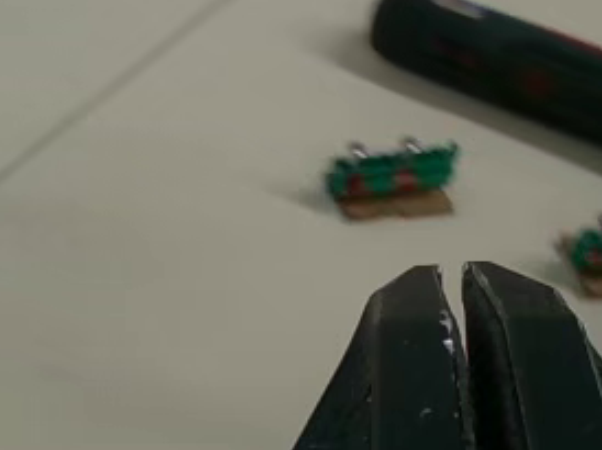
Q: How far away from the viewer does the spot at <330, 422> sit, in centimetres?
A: 7.0
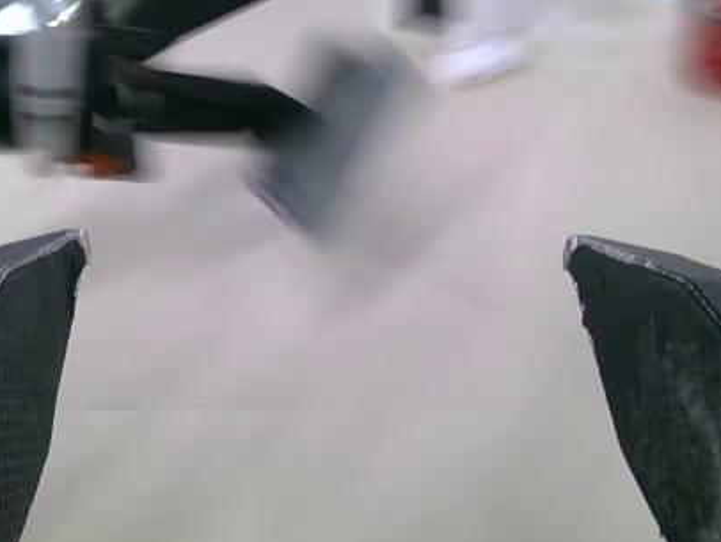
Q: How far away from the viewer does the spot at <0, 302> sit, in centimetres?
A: 6.9
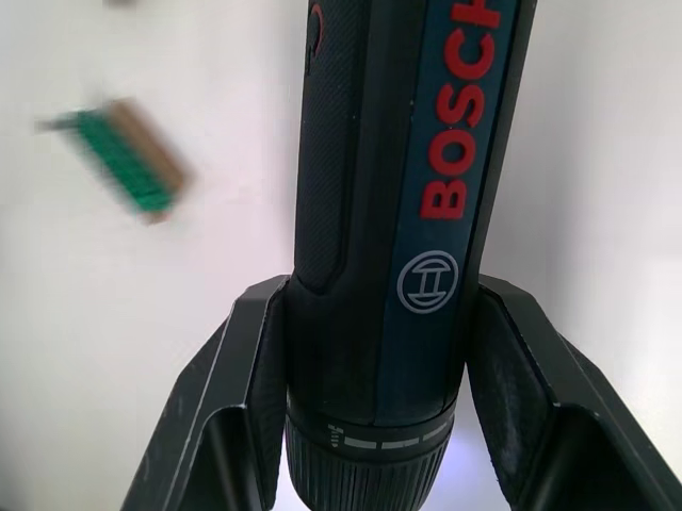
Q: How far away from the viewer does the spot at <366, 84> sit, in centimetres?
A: 6.2
